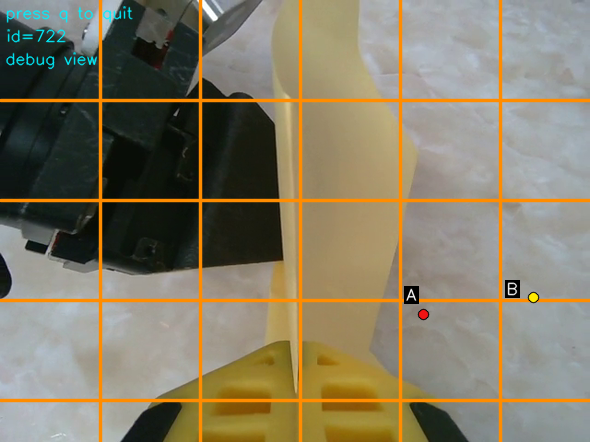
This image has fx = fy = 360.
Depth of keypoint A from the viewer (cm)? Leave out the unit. 20.3
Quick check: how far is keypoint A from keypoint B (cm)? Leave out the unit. 6.7
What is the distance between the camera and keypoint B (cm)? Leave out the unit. 20.7
